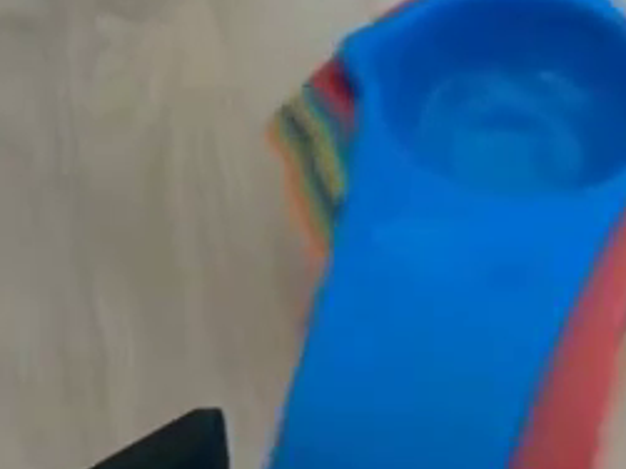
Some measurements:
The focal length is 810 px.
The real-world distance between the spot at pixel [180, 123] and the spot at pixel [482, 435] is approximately 150 millimeters.
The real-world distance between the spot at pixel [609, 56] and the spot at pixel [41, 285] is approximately 145 millimeters.
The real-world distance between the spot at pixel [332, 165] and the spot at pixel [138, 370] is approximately 80 millimeters.
